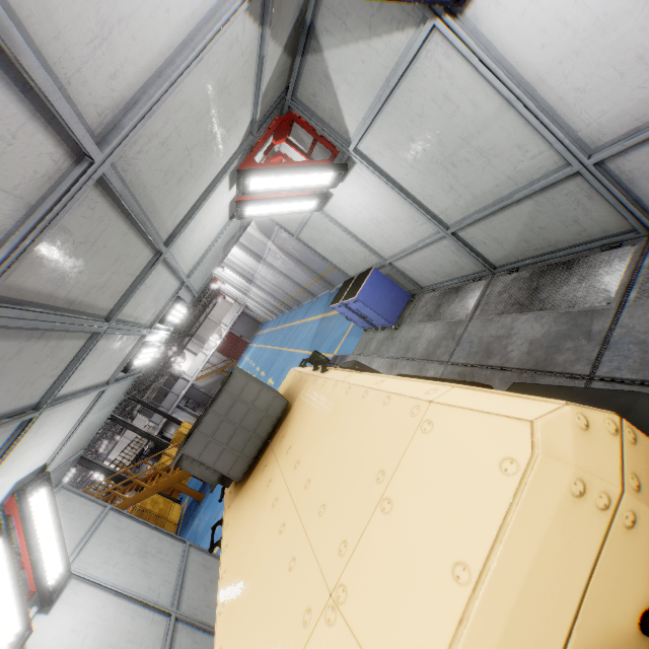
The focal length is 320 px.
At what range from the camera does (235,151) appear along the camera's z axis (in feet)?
13.2

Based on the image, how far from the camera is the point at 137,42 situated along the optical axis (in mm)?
1665

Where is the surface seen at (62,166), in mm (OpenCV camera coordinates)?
(-1393, -838, 1725)

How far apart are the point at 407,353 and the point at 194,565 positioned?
6267 mm

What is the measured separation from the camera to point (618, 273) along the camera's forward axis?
331 centimetres

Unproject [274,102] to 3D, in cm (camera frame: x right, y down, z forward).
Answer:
(-65, -287, 420)

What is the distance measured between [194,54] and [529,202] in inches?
143

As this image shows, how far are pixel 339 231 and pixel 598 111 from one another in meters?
4.65

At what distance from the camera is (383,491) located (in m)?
1.14

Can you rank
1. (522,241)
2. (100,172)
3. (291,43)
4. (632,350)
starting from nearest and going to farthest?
(100,172), (632,350), (291,43), (522,241)

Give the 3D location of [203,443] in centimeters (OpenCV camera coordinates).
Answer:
(-92, 90, 246)

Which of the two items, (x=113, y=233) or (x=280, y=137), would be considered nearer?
(x=113, y=233)

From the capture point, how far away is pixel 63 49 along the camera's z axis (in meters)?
1.35

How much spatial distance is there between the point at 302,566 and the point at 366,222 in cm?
556

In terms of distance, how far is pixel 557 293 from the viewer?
3.84 meters

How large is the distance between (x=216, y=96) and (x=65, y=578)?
6.63m

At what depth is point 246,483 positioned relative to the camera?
2.54m

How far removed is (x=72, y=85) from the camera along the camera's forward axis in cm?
149

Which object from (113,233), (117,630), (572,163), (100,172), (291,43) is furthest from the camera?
(117,630)

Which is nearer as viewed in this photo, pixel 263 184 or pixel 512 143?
pixel 512 143

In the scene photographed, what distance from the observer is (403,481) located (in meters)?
1.10

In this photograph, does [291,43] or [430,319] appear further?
[430,319]

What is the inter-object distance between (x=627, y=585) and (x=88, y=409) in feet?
20.7
